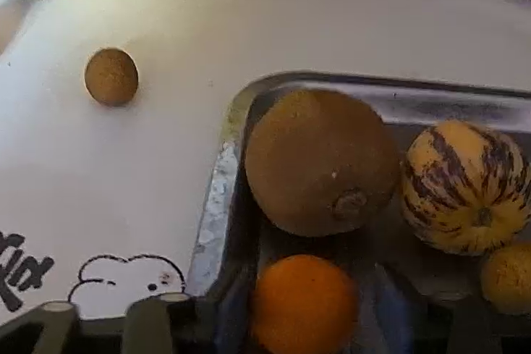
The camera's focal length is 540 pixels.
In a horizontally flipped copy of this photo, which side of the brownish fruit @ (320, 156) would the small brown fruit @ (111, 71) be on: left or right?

Right

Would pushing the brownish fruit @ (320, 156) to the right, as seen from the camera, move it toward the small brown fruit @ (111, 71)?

No

